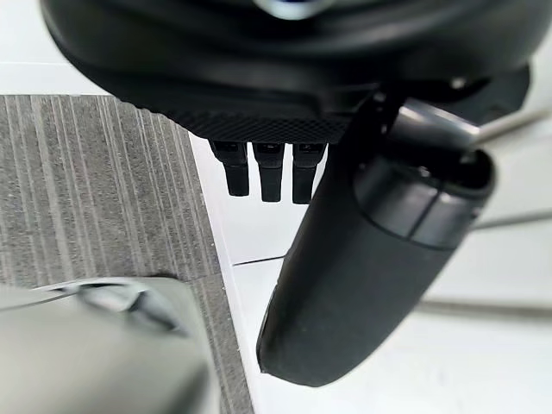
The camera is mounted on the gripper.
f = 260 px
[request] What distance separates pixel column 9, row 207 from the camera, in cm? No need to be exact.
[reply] 49 centimetres.
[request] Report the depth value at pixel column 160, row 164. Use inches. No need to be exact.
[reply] About 24 inches from the camera.
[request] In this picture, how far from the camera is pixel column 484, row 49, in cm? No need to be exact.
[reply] Somewhere near 4 centimetres.
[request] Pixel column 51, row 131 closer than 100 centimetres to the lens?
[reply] Yep.
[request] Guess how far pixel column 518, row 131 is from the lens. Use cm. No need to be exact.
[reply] Approximately 11 centimetres.
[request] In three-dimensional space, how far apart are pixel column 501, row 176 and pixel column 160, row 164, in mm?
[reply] roughly 650 millimetres
